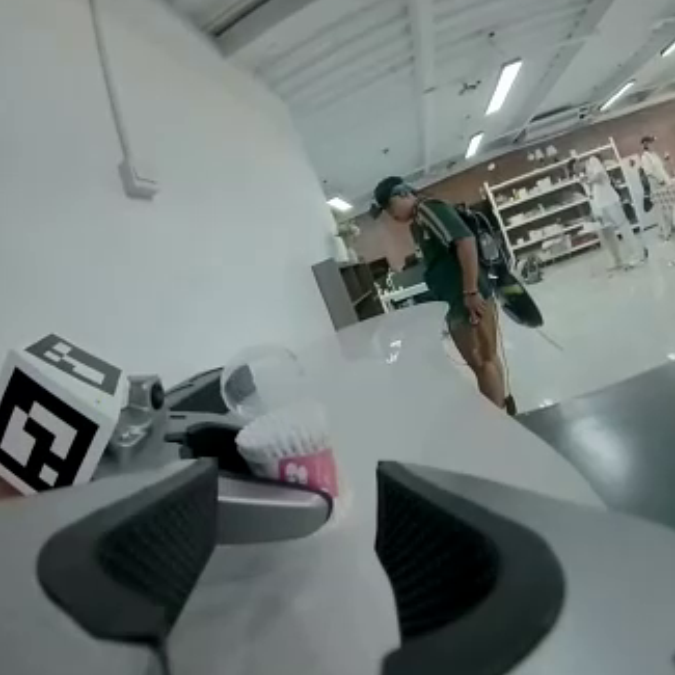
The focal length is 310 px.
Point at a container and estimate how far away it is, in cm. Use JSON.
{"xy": [293, 449], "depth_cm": 16.6}
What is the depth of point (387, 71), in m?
2.464
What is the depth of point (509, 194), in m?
4.363
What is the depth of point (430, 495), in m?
0.064
